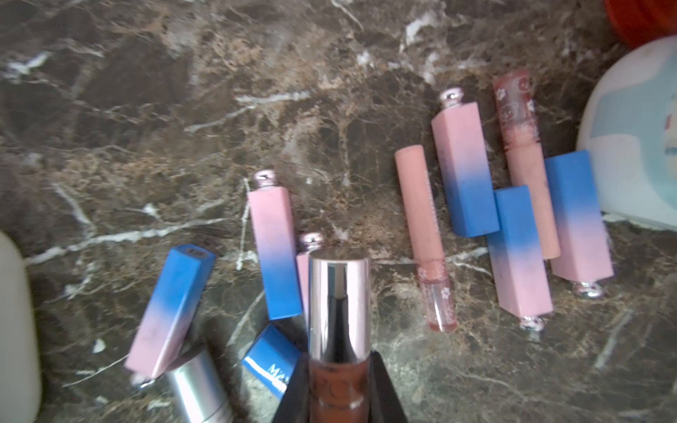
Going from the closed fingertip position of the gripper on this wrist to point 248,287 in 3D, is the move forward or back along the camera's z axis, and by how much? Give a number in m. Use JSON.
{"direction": "forward", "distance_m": 0.059}

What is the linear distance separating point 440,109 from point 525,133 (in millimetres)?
49

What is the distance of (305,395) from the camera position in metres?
0.071

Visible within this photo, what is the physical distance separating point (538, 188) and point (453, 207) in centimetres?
4.9

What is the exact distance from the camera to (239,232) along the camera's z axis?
154 millimetres

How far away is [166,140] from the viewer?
0.154m

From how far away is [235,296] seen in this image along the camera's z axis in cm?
15.4

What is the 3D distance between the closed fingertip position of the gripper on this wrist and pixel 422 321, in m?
0.083

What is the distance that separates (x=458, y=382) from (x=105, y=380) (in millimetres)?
231

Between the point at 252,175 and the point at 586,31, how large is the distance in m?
0.233

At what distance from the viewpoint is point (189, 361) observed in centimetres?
13.6

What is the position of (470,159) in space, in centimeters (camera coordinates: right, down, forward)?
(7.7, -2.8, 13.5)

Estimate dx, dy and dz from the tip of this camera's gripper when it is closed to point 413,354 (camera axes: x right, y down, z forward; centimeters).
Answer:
(5.0, 3.6, 5.9)

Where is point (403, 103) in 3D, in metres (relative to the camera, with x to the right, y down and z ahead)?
(0.044, -0.066, 0.154)

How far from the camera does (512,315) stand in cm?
15.5

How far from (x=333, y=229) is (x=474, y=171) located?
0.089m

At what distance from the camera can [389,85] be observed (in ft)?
0.504

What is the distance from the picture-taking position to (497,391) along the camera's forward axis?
15.5 centimetres

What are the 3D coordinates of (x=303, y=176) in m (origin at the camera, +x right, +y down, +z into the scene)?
(-0.021, -0.022, 0.154)

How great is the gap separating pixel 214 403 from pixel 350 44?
221 mm

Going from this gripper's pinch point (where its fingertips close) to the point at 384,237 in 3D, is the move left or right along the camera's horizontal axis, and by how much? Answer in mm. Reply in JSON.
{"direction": "right", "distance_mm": 31}

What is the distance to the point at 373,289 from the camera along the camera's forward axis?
0.506 feet
